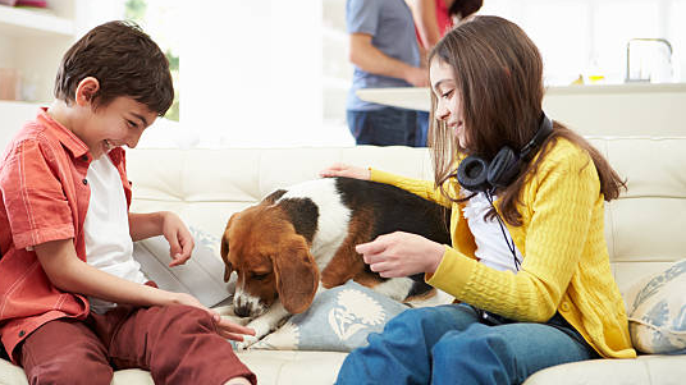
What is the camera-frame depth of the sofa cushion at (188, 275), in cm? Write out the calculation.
Edges: (134, 243), (230, 297)
Real size parallel to the image plane ≈ 24.8 cm
Size in pixels = √((230 − 134)² + (297 − 243)²) = 110 px
Focal length ≈ 760 px
Distance from the camera = focal length × real size ÷ size in pixels = 760 × 24.8 ÷ 110 = 171.3 cm
